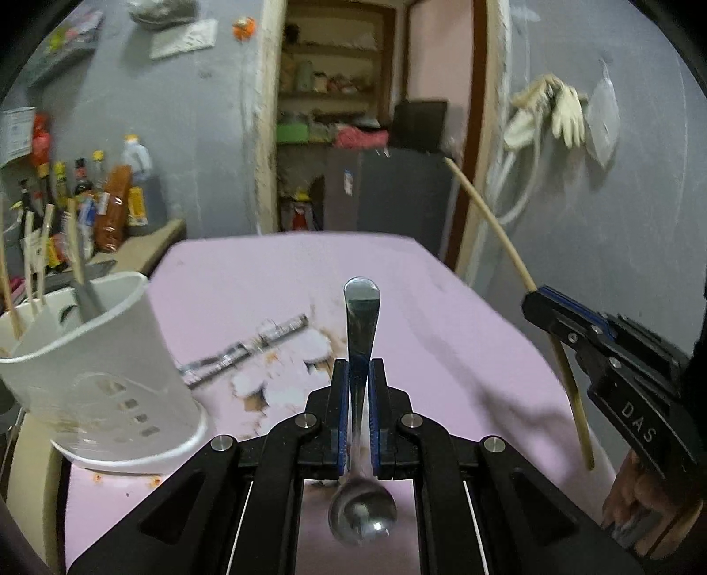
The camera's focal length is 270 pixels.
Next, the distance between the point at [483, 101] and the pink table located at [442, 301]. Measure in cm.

82.0cm.

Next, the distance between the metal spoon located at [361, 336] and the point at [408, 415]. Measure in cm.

4.2cm.

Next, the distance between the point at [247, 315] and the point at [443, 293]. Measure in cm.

25.2cm.

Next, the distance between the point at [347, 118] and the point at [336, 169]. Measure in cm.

74.1cm.

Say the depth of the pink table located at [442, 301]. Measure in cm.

33.9cm.

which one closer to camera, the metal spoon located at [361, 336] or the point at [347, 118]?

The metal spoon located at [361, 336].

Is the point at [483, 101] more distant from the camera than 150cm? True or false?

False.

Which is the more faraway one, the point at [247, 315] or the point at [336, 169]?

The point at [336, 169].

